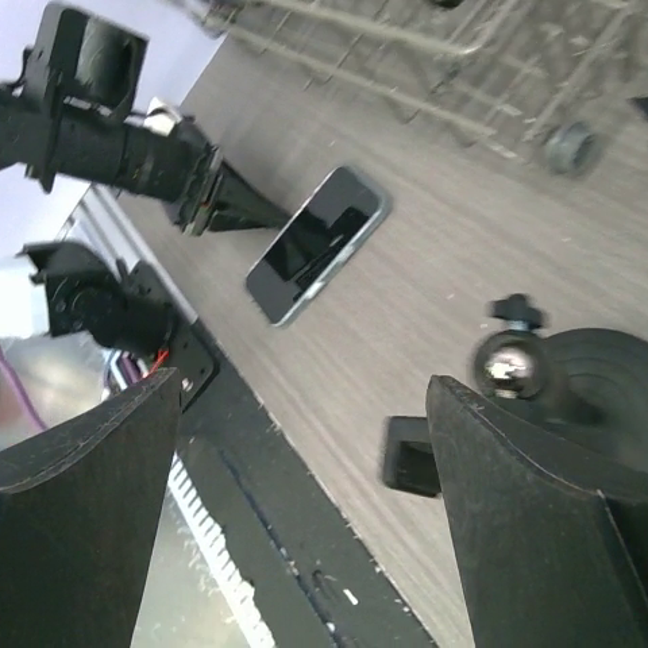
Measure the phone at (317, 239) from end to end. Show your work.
Real size ≈ 14.9 cm
Endpoints: (260, 306), (370, 180)
Size in the image = √((370 - 260)² + (306 - 180)²) = 167 px
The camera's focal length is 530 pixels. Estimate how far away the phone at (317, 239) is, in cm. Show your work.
Distance from the camera = focal length · real size / size in the image = 530 · 14.9 / 167 = 47.3 cm
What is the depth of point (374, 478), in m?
0.385
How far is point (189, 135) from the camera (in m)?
0.449
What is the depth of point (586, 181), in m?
0.352
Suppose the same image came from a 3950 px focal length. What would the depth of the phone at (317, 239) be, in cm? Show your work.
Distance from the camera = focal length · real size / size in the image = 3950 · 14.9 / 167 = 352.4 cm
